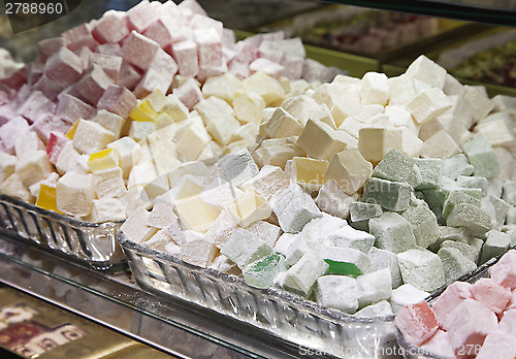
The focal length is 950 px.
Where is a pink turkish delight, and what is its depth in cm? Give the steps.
Location: (157, 75)
Edges: (140, 97), (171, 57)
Size in pixels = √((171 - 140)² + (97 - 57)²) = 51 px
Physical size ≈ 3.8 cm
Depth = focal length · physical size / size in pixels = 950 · 3.8 / 51 = 70.8 cm
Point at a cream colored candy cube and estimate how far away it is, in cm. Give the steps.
Location: (321, 140)
Edges: (299, 135), (346, 145)
Size in pixels = √((346 - 299)² + (145 - 135)²) = 48 px
Physical size ≈ 2.8 cm
Depth = focal length · physical size / size in pixels = 950 · 2.8 / 48 = 55.4 cm
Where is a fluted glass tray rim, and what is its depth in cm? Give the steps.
Location: (240, 283)
Edges: (119, 241), (393, 320)
Size in pixels = √((393 - 119)² + (320 - 241)²) = 285 px
Physical size ≈ 14.9 cm
Depth = focal length · physical size / size in pixels = 950 · 14.9 / 285 = 49.7 cm
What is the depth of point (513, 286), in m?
0.483
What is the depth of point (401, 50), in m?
0.795
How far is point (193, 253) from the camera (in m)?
0.534
